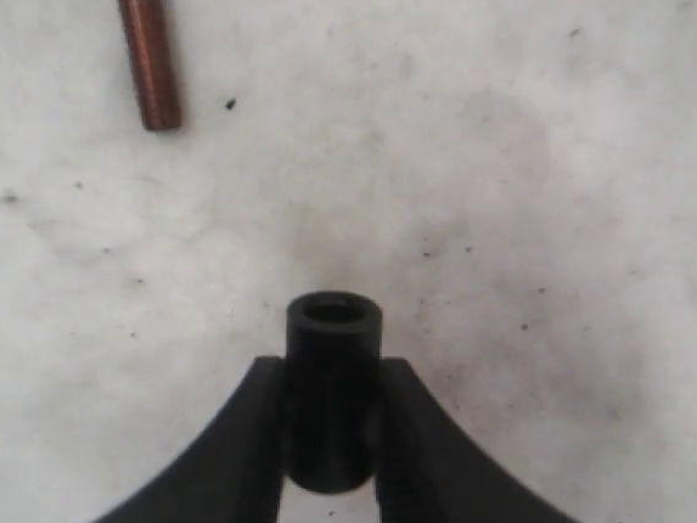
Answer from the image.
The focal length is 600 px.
(1) Next, the distance between pixel [13, 93] and pixel [232, 346]. In metres, please. Round it.
Solution: 0.08 metres
(2) depth of pixel [13, 93]
In metres, please. Round it.
Solution: 0.14 metres
(3) What's the as-the-crow-flies distance from pixel [500, 320] to pixel [292, 166], in metres? Round it.
Solution: 0.08 metres
(4) Quick one: depth of pixel [500, 320], in metres? Round it.
Solution: 0.18 metres
(5) how far pixel [12, 502] from pixel [55, 457]
In metres, please. Round it.
Solution: 0.02 metres
(6) what is distance of pixel [232, 346] to the camera
In metres, please. Round it.
Solution: 0.17 metres
(7) Distance from camera to pixel [12, 502]: does it exceed 0.069 metres?
Solution: yes
